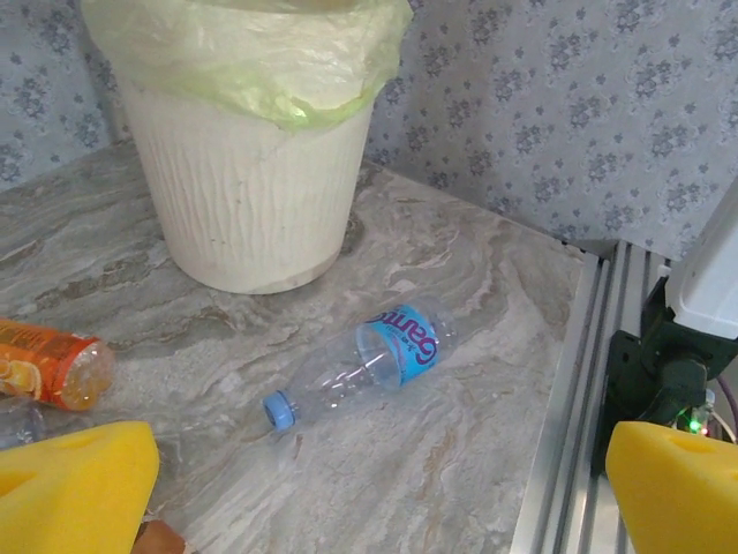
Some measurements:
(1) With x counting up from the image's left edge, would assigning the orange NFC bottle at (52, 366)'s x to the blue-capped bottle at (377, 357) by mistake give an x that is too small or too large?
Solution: too small
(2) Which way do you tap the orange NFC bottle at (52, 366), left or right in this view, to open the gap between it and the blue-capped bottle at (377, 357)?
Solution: left
